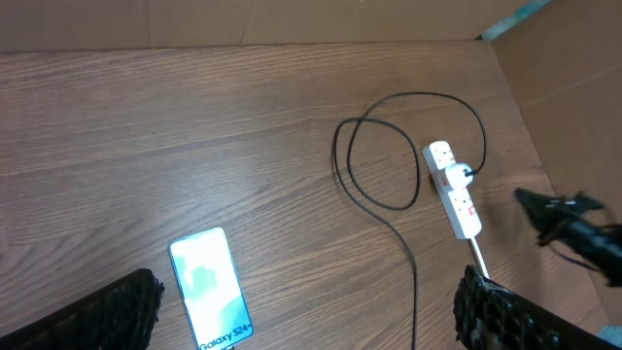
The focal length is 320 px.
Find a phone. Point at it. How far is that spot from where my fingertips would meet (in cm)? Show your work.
Where the fingertips would meet: pixel (308, 287), depth ≈ 9.5 cm
Phone: pixel (221, 326), depth ≈ 42.9 cm
Ahead = object depth − fingertip depth = 42.9 − 9.5 = 33.4 cm
Right of the fingertips ≈ -12.3 cm
Down from the fingertips ≈ 17.2 cm
Total distance = √(ahead² + right² + down²) = √(33.4² + (-12.3)² + 17.2²) = 39.5 cm
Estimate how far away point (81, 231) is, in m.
0.397
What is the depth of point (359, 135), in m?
0.624
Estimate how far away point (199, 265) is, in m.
0.437
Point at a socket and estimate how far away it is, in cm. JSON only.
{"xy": [463, 217], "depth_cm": 64.8}
